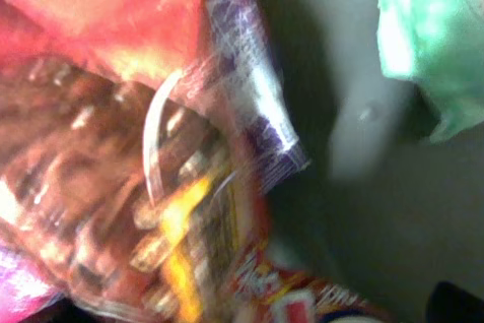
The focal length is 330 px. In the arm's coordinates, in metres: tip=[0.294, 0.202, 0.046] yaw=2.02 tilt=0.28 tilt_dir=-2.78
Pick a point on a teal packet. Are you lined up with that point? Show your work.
Teal packet: at (474, 49)
Where the gripper would land: (266, 263)
Error right in the image ≈ 0.046 m
Error up in the image ≈ 0.067 m
Image right, in the arm's axes = (cos(yaw), sin(yaw)) = (cos(2.02), sin(2.02)) = (-0.434, 0.901)
Image up, in the arm's axes = (-sin(yaw), cos(yaw)) = (-0.901, -0.434)
Move = error right × image right + error up × image up = 0.046 × (-0.434, 0.901) + 0.067 × (-0.901, -0.434) = (-0.080, 0.012) m
Target = tip + move = (0.294, 0.202) + (-0.080, 0.012) = (0.214, 0.214) m
Length of the move = √((-0.080)² + 0.012²) = 0.081 m
Lined up (within 0.02 m)? 0.081 ≥ 0.02, so no
